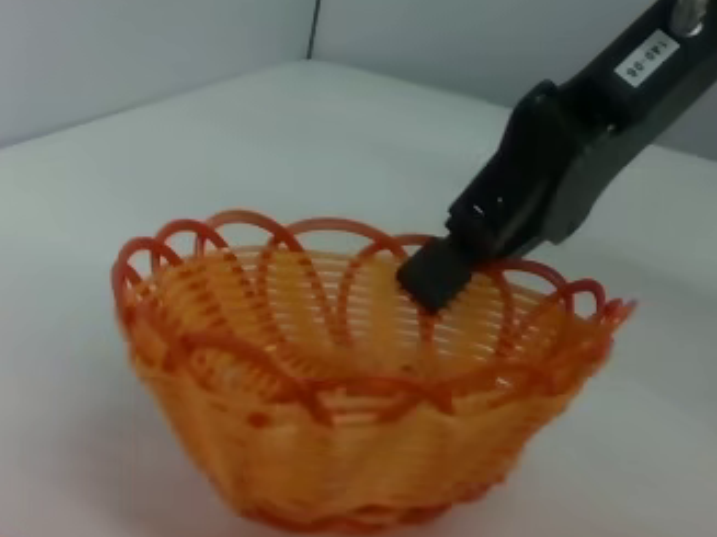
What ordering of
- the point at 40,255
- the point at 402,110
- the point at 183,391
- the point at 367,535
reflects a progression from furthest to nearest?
the point at 402,110 > the point at 40,255 > the point at 367,535 > the point at 183,391

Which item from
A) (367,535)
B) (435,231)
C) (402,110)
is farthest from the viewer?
(402,110)

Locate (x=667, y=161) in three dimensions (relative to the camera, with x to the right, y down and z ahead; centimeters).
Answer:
(18.5, -6.5, 82.0)

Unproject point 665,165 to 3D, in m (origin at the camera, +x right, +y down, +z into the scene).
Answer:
(0.181, -0.062, 0.809)

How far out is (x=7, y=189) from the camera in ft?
1.930

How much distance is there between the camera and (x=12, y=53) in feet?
2.041

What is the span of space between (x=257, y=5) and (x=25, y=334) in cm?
41.6

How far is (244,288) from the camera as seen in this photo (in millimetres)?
408

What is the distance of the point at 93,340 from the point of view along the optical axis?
1.529ft

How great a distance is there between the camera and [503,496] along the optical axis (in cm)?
41.9

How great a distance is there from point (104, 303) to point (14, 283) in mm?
35

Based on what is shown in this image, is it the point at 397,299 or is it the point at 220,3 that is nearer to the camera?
the point at 397,299

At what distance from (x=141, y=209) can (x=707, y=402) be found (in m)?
0.252

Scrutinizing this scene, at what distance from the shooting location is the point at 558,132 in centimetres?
40.1

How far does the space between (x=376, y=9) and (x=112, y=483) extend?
0.571 meters

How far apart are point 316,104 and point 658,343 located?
1.069 feet

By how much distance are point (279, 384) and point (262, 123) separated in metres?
0.436

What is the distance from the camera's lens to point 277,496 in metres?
0.352

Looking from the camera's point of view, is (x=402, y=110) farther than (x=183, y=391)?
Yes

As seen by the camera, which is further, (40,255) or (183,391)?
(40,255)

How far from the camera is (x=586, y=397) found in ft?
1.617

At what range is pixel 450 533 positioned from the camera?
394mm

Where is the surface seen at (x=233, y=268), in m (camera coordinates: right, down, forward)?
(-0.038, 0.000, 0.407)
